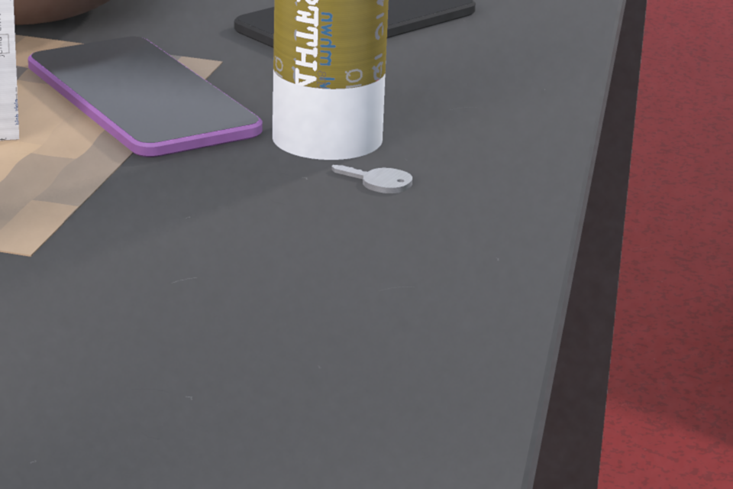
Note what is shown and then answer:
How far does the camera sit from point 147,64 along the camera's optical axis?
1.138 metres

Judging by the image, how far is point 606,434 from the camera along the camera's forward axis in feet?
7.967

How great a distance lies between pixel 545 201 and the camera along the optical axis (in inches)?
39.60

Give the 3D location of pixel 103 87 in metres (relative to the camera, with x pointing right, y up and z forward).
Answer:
(-0.148, 0.088, 1.103)

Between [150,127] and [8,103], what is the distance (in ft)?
0.248

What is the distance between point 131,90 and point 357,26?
15.5cm

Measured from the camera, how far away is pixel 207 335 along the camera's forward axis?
0.863 m

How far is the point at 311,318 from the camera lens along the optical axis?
880 millimetres

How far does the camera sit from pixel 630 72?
167.2 centimetres

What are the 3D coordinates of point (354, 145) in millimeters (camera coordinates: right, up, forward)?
(-6, 53, 1045)

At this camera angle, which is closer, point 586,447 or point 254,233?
point 254,233

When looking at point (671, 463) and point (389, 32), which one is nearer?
point (389, 32)

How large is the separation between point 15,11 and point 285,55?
8.84 inches

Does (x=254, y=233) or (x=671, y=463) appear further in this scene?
(x=671, y=463)

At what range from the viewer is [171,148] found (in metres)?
1.038

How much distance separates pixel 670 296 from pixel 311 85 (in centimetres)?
181.6

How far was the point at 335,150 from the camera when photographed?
3.421 ft
